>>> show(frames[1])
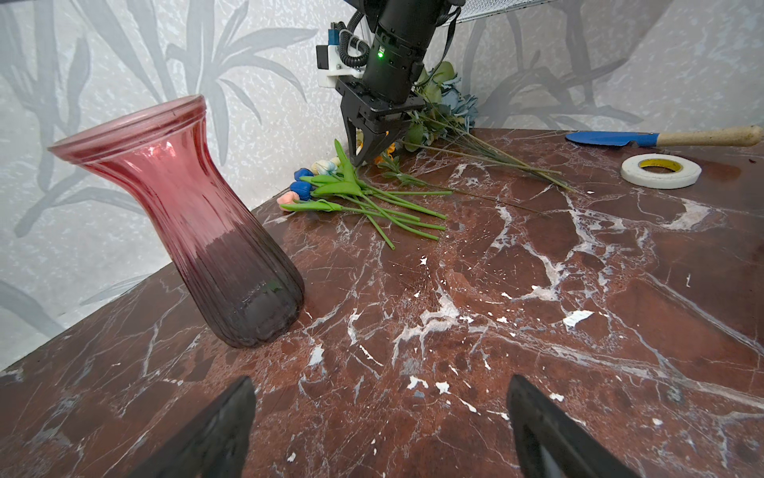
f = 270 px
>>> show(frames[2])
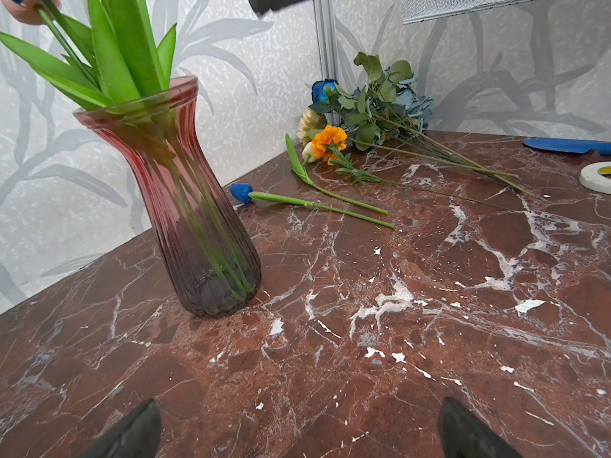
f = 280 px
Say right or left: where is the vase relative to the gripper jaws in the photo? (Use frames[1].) left
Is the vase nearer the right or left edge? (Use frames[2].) left
